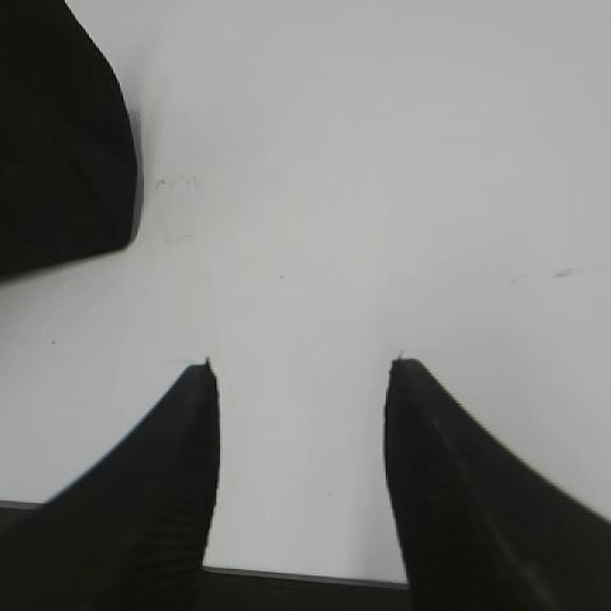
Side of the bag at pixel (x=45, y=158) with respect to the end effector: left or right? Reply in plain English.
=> Left, no doubt.
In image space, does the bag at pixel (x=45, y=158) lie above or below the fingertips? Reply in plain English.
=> In the shot, the bag at pixel (x=45, y=158) is above the fingertips.
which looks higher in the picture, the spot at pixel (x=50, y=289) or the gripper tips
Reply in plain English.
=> The spot at pixel (x=50, y=289) is higher in the picture.
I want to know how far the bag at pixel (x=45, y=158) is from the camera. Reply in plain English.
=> 0.372 m, roughly.
